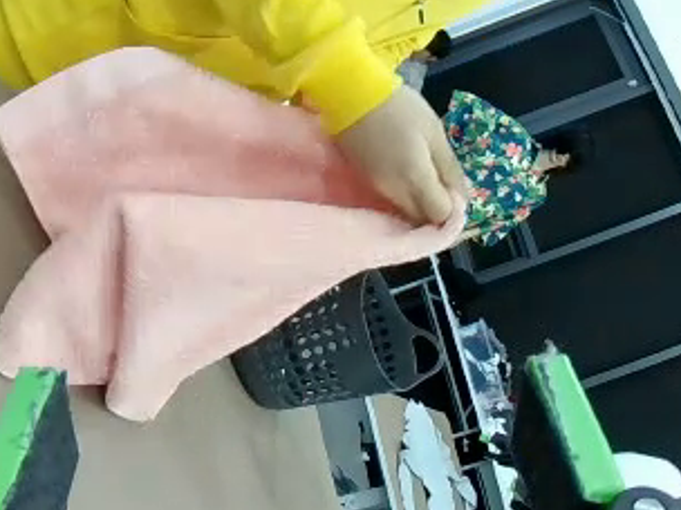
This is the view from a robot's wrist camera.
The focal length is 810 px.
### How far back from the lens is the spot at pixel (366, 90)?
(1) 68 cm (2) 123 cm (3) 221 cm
(1) 68 cm

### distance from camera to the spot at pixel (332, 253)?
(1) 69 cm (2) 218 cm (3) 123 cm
(1) 69 cm

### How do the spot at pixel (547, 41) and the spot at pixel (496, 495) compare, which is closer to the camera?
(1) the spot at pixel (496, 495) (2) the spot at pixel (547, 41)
(1) the spot at pixel (496, 495)

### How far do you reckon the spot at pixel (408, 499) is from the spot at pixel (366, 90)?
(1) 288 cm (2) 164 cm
(2) 164 cm

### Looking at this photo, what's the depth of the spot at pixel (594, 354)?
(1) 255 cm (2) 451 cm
(2) 451 cm

